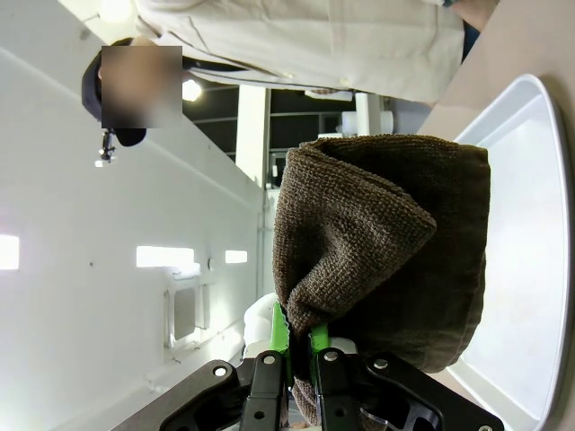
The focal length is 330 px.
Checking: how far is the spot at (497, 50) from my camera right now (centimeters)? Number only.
29.9
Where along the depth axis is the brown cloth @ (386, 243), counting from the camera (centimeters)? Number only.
10.3
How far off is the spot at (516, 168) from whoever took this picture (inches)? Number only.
11.8
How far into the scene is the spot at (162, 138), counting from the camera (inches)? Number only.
112.9
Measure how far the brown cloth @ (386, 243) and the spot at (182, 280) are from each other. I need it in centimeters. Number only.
320.0
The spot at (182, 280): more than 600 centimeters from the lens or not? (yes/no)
no
